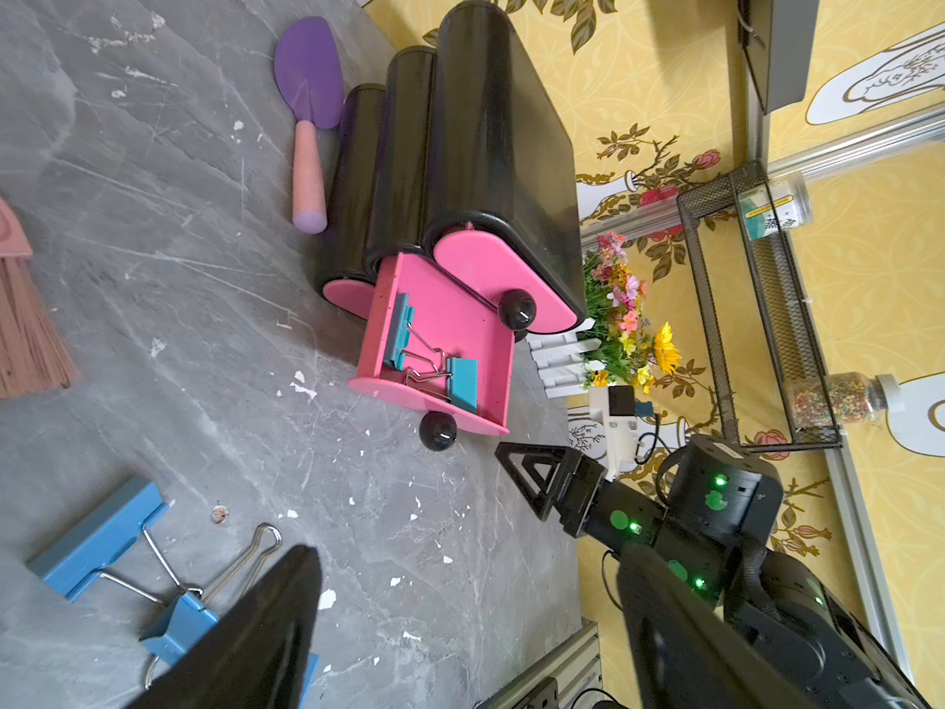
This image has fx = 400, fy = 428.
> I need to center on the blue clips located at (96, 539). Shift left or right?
left
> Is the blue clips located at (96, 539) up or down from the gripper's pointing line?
down
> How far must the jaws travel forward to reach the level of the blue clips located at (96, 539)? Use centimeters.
6.8
